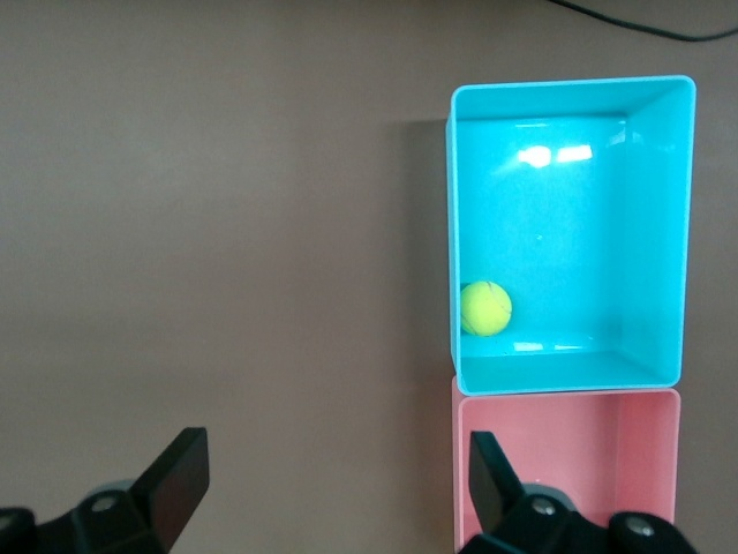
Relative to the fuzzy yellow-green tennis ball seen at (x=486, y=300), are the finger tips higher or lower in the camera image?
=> lower
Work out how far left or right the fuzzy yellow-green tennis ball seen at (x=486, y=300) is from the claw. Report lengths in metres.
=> right: 0.142 m
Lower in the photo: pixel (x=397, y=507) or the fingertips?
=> pixel (x=397, y=507)
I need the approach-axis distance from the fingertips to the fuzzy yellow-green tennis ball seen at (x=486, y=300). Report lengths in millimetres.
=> about 338 mm
